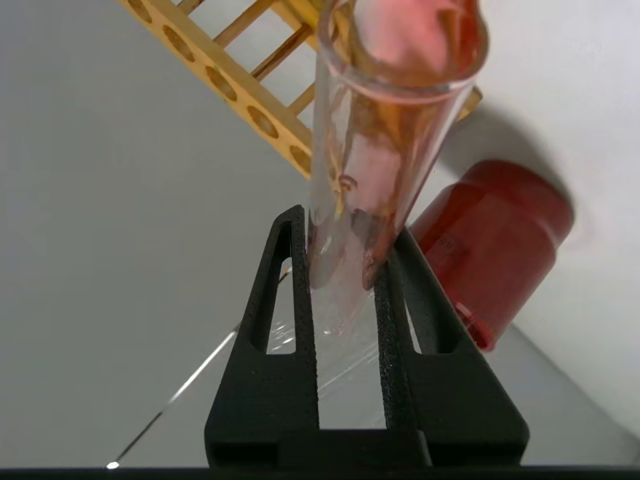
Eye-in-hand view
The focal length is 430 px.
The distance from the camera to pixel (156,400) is 0.399 meters.
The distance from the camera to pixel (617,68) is 0.166 meters.
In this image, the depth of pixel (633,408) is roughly 0.414 meters.
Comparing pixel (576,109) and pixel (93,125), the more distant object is pixel (93,125).
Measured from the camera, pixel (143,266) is 0.402 meters away.
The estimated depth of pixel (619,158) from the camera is 0.198 meters.
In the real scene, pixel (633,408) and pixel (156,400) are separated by 0.449 meters, point to point.
